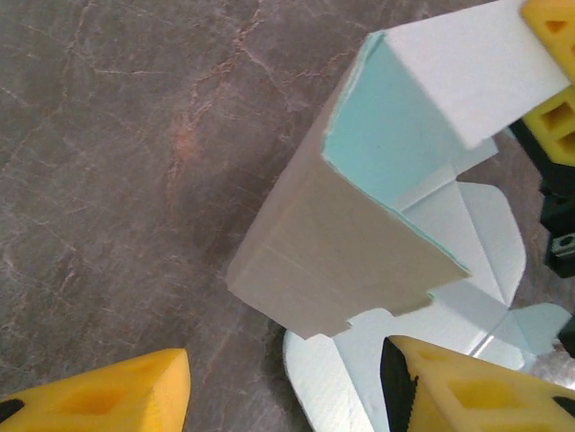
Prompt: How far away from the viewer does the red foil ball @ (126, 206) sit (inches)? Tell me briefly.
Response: I don't see any red foil ball in this image.

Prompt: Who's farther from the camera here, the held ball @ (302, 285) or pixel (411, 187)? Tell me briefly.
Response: This photo doesn't show any held ball.

